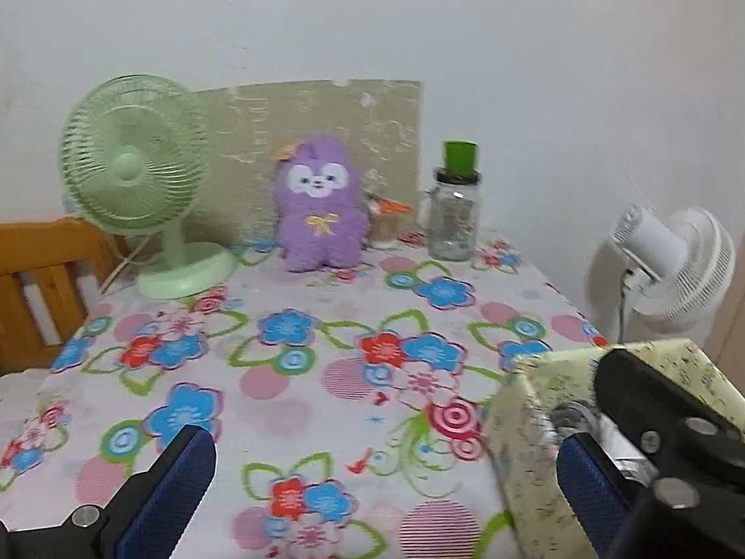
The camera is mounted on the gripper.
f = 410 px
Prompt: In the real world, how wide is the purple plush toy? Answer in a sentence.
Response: The purple plush toy is roughly 13.1 cm across.

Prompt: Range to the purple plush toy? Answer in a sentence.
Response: Measured from the camera, the purple plush toy is 59.9 cm away.

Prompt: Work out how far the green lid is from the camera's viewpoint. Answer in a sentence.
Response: The green lid lies at roughly 57.8 cm from the camera.

